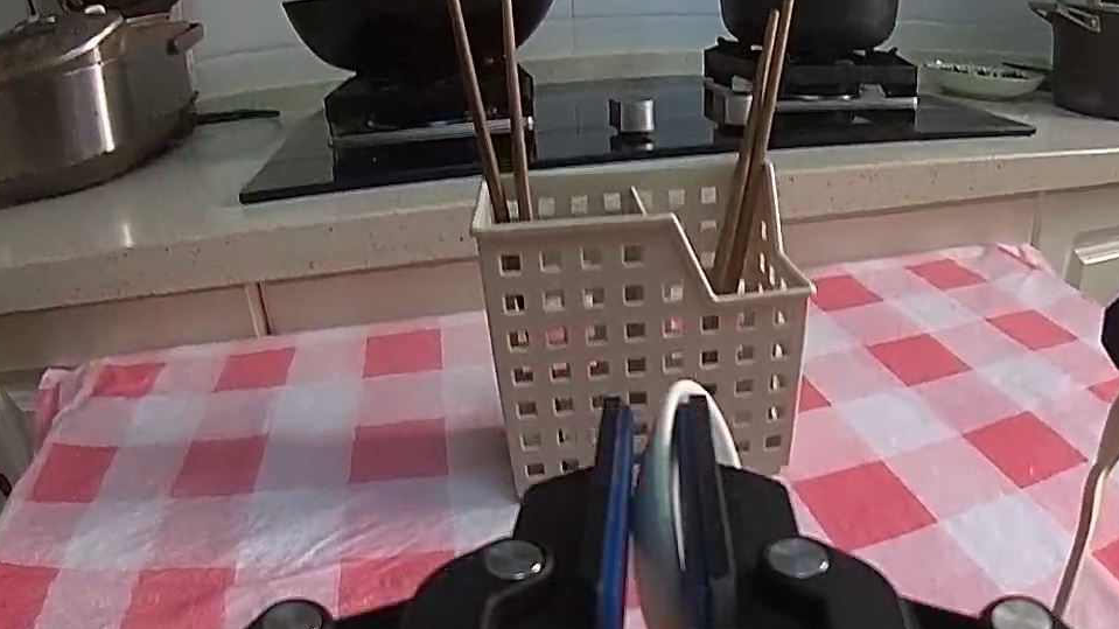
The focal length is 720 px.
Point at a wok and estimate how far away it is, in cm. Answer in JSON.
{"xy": [390, 32], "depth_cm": 64.4}
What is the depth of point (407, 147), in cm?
65.0
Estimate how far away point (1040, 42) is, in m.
1.34
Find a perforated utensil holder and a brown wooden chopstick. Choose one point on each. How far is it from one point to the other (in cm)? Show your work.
Perforated utensil holder: pixel (598, 294), depth ≈ 30.9 cm
Brown wooden chopstick: pixel (468, 68), depth ≈ 33.4 cm
Offset in the image plane ≈ 12.5 cm
Depth offset = 33.4 - 30.9 = 2.5 cm
Distance = √(offset in the image plane² + depth offset²) = √(12.5² + 2.5²) = 12.7 cm
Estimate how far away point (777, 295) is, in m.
0.32
